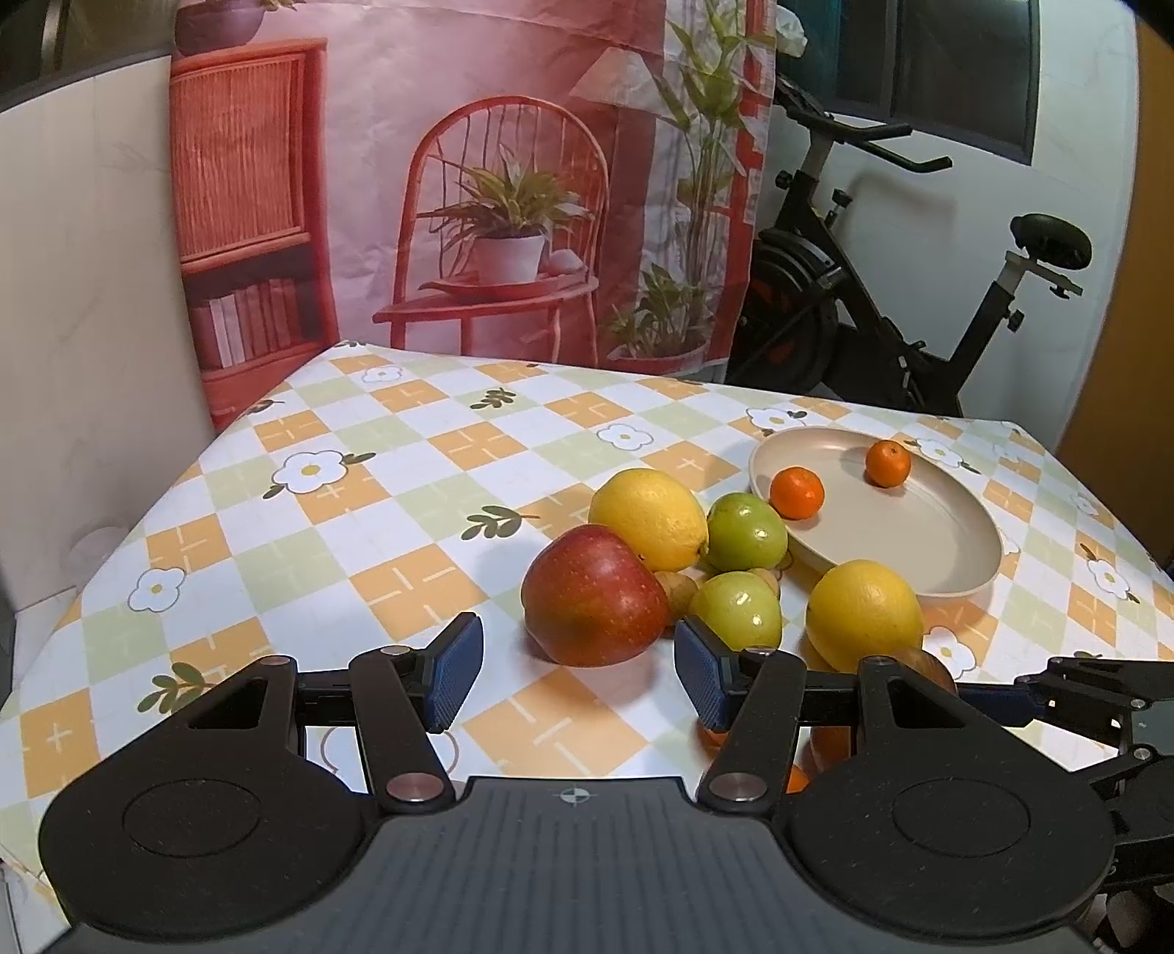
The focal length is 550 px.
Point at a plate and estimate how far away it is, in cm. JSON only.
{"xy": [927, 528], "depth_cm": 34.8}
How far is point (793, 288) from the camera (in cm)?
128.6
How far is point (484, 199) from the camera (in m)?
0.787
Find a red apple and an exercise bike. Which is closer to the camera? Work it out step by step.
Red apple: at (593, 604), depth ≈ 21.4 cm
Exercise bike: at (792, 343), depth ≈ 136.3 cm
Depths: 21.4 < 136.3
Closer to the camera: red apple
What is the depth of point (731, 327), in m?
1.371
